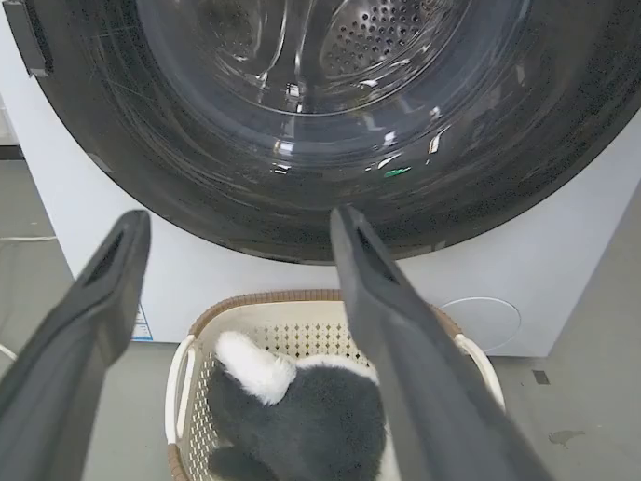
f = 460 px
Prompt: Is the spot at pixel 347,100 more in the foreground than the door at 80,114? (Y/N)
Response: N

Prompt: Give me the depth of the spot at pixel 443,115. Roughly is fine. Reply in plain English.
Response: Along the camera's viewing axis, the spot at pixel 443,115 is 0.41 meters out.

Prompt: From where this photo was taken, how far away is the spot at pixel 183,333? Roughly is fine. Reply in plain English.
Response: The camera is separated from the spot at pixel 183,333 by 0.60 meters.

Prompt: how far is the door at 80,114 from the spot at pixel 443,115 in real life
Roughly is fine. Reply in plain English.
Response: The straight-line distance between the spot at pixel 443,115 and the door at 80,114 is 0.32 meters.

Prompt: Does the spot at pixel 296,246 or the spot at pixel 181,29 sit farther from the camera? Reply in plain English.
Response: Ranking the spot at pixel 296,246 and the spot at pixel 181,29 by depth, the farther comes out as the spot at pixel 296,246.

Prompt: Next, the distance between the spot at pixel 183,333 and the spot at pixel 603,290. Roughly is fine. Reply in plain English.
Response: The straight-line distance between the spot at pixel 183,333 and the spot at pixel 603,290 is 0.64 meters.

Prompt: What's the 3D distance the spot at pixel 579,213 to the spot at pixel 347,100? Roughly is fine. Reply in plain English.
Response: The 3D distance between the spot at pixel 579,213 and the spot at pixel 347,100 comes to 0.25 meters.

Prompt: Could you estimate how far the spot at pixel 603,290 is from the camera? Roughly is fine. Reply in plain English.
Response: The spot at pixel 603,290 sits 0.77 meters from the camera.

